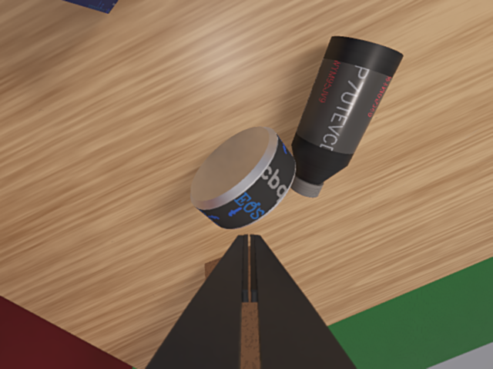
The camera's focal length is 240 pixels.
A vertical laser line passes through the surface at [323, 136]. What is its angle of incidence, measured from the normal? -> 38 degrees.
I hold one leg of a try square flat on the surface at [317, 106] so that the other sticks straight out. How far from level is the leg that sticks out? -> 21 degrees.
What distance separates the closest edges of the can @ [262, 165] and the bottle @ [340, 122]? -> 8 millimeters.
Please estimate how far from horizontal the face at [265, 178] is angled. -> 26 degrees.
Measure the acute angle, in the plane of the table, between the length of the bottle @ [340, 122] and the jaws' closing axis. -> 74 degrees.
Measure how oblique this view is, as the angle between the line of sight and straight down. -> 33 degrees.
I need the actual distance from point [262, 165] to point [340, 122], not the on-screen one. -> 72 millimeters.
